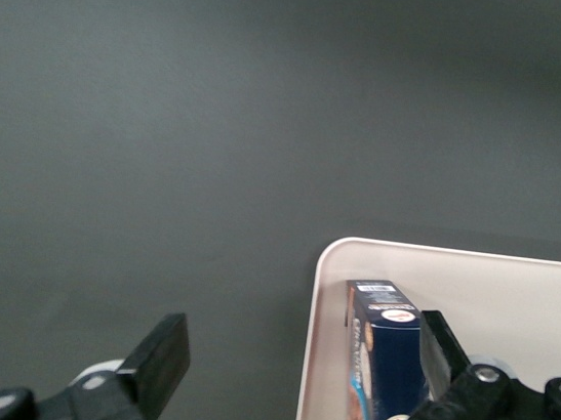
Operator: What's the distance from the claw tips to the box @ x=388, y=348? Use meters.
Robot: 0.107
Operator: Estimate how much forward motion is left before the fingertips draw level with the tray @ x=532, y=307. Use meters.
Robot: 0.210
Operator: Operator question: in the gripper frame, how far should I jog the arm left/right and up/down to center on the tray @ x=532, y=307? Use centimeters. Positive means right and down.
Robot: [21.3, 10.5]
